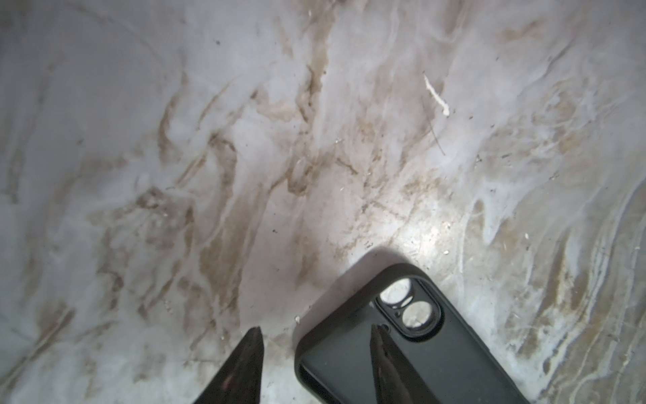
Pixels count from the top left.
**Question:** i need the depth for the black case @ (335, 352)
**Answer:** The black case @ (335, 352) sits about 4.4 in away.

**Question:** Estimate the distance that separates the spot at (173, 389) and the spot at (145, 347).
**Answer:** I get 1.0 in.

**Question:** please estimate depth for the spot at (173, 389)
**Answer:** Roughly 4.4 in.

**Question:** Tell me whether the spot at (287, 32) is closer to the camera than the spot at (291, 302). Answer yes or no.
**Answer:** yes

**Question:** Is the spot at (330, 330) out past 2.2 in from the camera? Answer yes or no.
**Answer:** yes

**Question:** Give the depth of the spot at (146, 321) relative to the camera.
**Answer:** It's about 4.1 in away.

**Question:** I'm trying to tell which is farther from the camera, the spot at (145, 347) or the spot at (47, 61).
**Answer:** Looks like the spot at (145, 347).

**Question:** How far is it from the black case @ (335, 352) over to the spot at (47, 61)?
**Answer:** I'd say 6.3 in.

